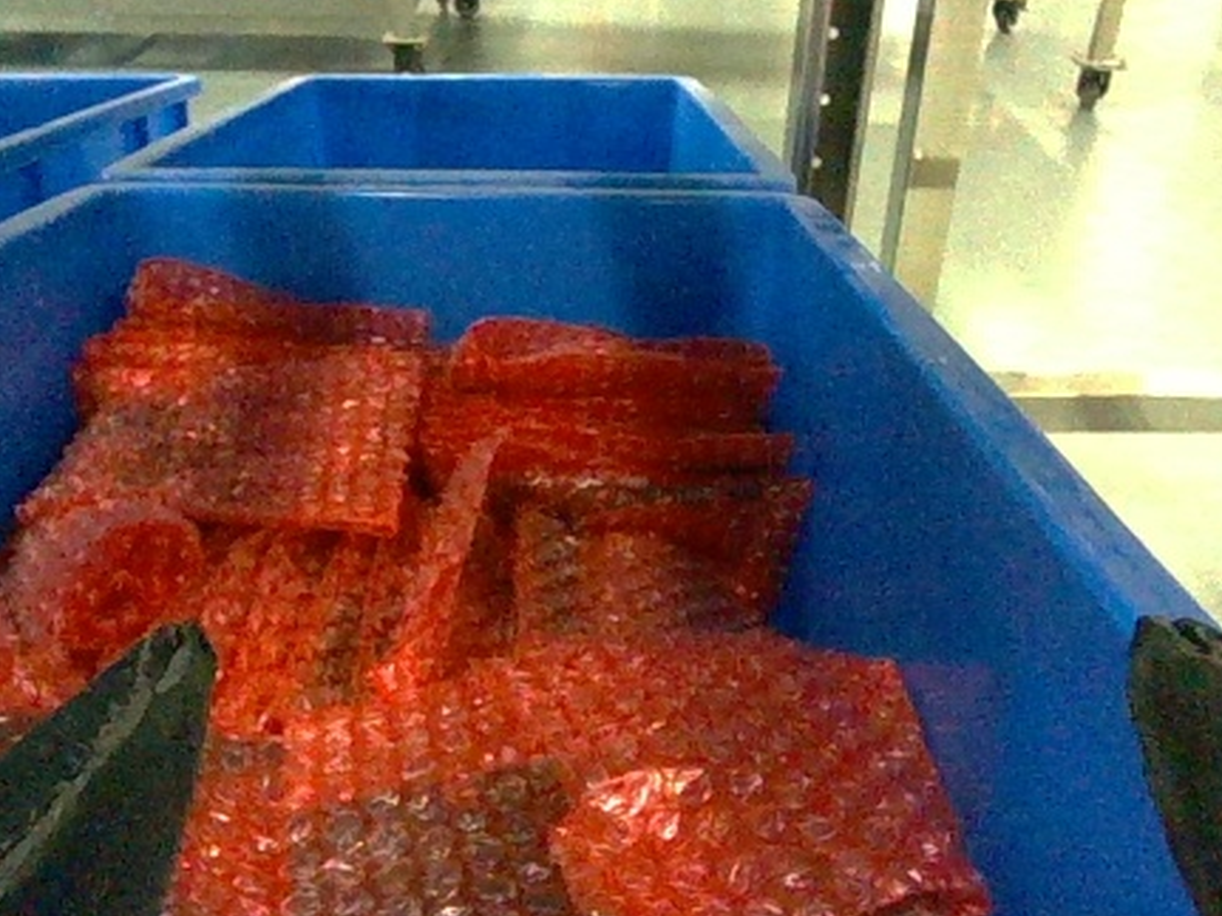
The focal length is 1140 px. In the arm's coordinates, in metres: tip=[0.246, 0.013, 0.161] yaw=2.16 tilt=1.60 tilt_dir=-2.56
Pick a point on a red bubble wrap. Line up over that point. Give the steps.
Red bubble wrap: pixel (486, 758)
Spot straight below the gripper: below the picture
Gap right in the picture ≈ -0.027 m
Gap up in the picture ≈ 0.122 m
Picture right, in the arm's axes = (cos(yaw), sin(yaw)) = (cos(2.16), sin(2.16)) = (-0.556, 0.831)
Picture up, in the arm's axes = (-sin(yaw), cos(yaw)) = (-0.831, -0.556)
Move = gap right * picture right + gap up * picture up = -0.027 * (-0.556, 0.831) + 0.122 * (-0.831, -0.556) = (-0.086, -0.090) m
Target = tip + move = (0.246, 0.013) + (-0.086, -0.090) = (0.160, -0.077) m
Distance to move = sqrt((-0.086)^2 + (-0.090)^2) = 0.124 m
Already lined up (within 0.02 m)? 0.124 >= 0.02, so no
